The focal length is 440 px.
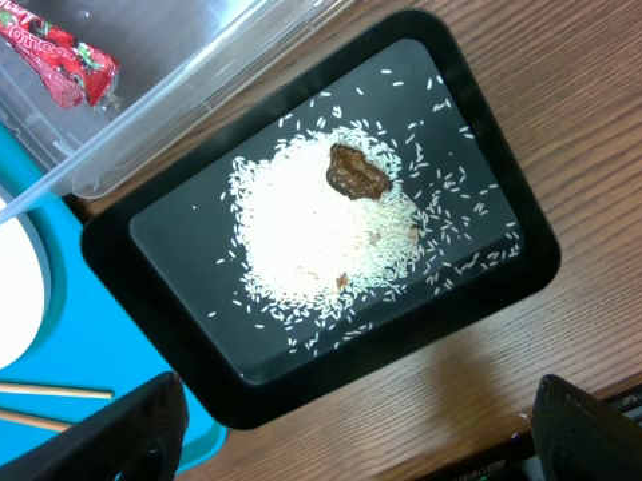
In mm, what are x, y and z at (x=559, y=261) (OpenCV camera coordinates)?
(147, 13, 255)

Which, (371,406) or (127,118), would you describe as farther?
(371,406)

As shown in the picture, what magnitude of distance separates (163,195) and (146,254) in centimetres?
4.9

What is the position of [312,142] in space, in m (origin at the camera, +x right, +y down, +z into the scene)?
(-0.005, -0.066, 0.293)

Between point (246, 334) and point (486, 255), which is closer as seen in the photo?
point (486, 255)

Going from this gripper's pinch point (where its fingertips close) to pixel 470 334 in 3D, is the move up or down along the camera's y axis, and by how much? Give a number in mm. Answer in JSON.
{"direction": "down", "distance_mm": 37}

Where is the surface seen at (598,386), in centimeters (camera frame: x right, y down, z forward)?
(21.7, 11.5, 32.0)

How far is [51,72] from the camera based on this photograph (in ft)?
0.87

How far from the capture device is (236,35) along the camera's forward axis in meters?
0.19

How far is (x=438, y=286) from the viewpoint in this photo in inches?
12.26

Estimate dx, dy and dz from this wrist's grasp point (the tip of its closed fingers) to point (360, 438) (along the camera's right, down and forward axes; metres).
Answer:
(0.026, 0.135, 0.273)

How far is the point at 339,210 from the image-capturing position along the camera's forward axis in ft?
0.99

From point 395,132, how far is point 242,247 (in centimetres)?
13.7

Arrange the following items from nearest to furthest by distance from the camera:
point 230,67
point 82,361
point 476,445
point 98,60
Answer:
point 98,60, point 230,67, point 476,445, point 82,361

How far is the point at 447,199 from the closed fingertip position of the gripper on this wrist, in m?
0.22

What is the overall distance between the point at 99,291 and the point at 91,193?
0.08m

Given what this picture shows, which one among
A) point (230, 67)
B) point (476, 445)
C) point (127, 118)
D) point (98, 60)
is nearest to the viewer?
point (127, 118)

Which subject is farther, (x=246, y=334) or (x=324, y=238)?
(x=246, y=334)

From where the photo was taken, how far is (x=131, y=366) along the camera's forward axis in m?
0.37

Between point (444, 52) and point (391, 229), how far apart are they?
11.8cm

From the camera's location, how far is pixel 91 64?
0.810 feet

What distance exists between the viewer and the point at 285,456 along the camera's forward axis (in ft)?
1.26

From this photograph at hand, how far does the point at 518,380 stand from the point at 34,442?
43.1 centimetres

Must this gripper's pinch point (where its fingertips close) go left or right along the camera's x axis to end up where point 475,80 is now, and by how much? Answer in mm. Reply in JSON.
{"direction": "right", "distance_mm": 82}

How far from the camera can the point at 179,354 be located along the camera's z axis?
0.33 meters

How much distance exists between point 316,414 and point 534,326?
0.19 metres

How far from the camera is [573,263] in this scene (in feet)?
0.96
